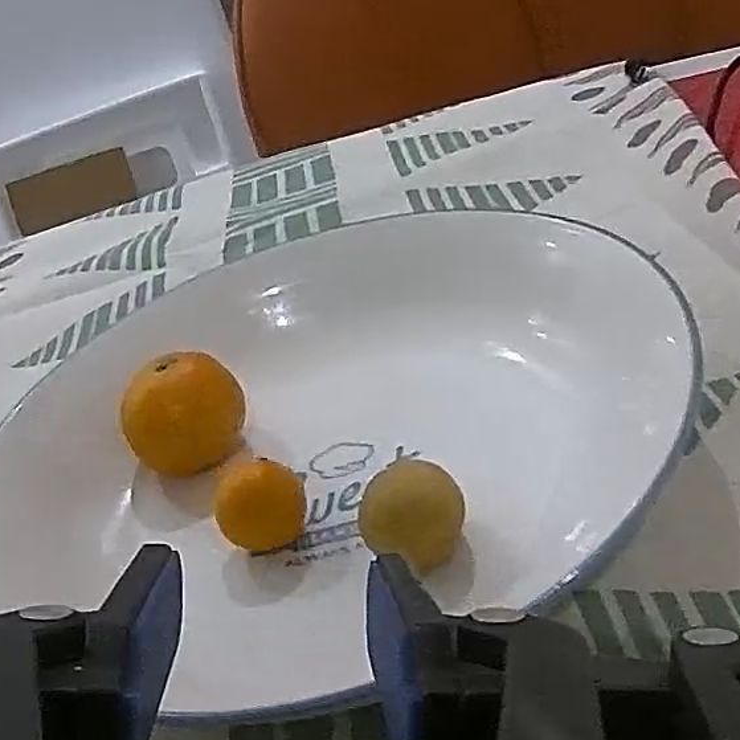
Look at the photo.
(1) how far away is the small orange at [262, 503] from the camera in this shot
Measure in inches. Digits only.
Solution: 9.9
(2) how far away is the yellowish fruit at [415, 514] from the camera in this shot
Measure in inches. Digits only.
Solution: 8.9
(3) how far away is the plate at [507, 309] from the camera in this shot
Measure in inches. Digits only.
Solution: 11.6
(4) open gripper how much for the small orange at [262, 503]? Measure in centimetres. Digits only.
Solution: 2.4
